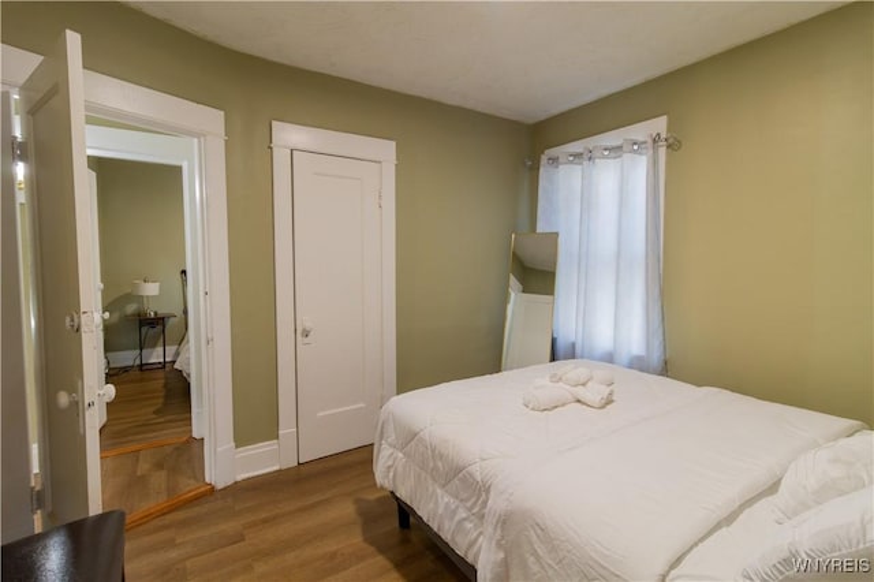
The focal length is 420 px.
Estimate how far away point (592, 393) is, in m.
1.941
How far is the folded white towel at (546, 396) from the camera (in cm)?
190.9
